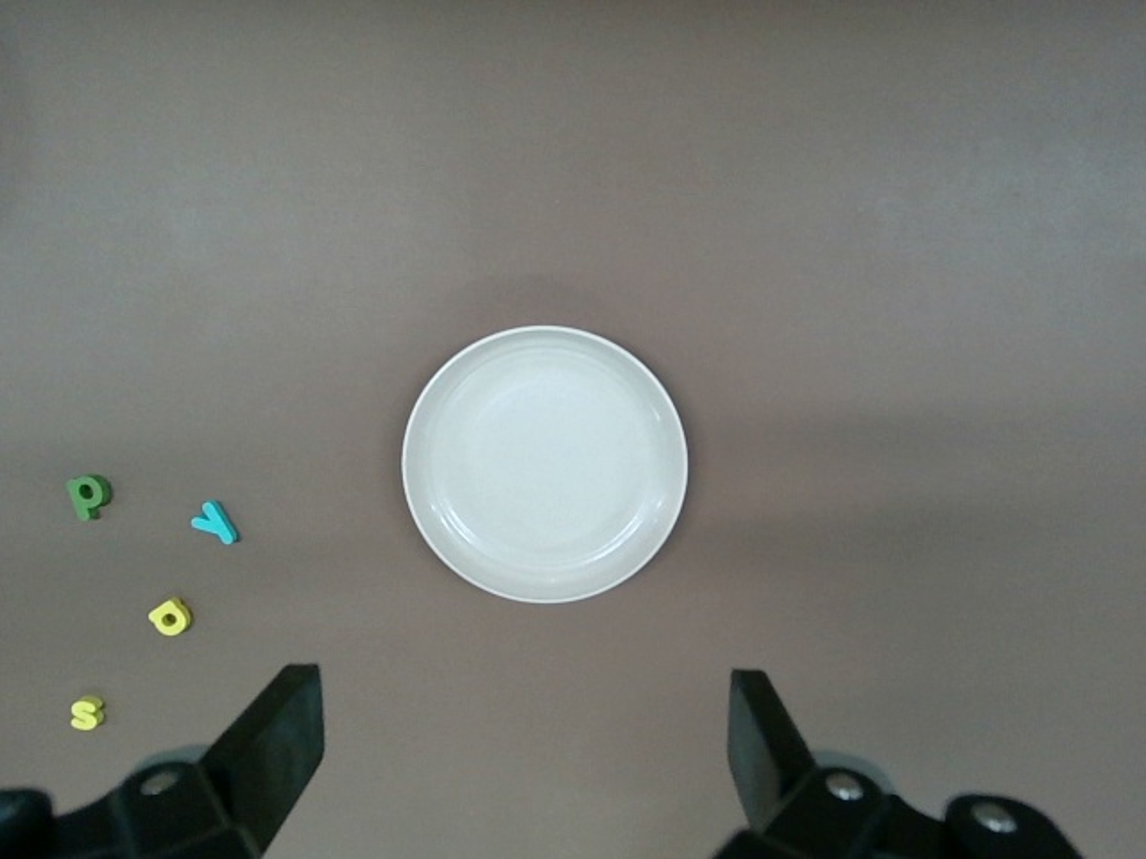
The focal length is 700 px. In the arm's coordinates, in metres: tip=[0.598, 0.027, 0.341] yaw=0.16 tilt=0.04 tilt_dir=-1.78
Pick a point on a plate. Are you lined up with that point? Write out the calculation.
Plate: pixel (547, 455)
Spot straight below the gripper: (564, 443)
Offset right in the image ≈ -0.014 m
Offset up in the image ≈ -0.009 m
Image right, in the arm's axes = (cos(yaw), sin(yaw)) = (cos(0.16), sin(0.16)) = (0.987, 0.159)
Image up, in the arm's axes = (-sin(yaw), cos(yaw)) = (-0.159, 0.987)
Move = offset right × image right + offset up × image up = -0.014 × (0.987, 0.159) + (-0.009) × (-0.159, 0.987) = (-0.012, -0.011) m
Goal = tip + move = (0.598, 0.027) + (-0.012, -0.011) = (0.586, 0.016) m
Length of the move = √((-0.012)² + (-0.011)²) = 0.016 m
Lined up (within 0.02 m)? 0.016 < 0.02, so yes
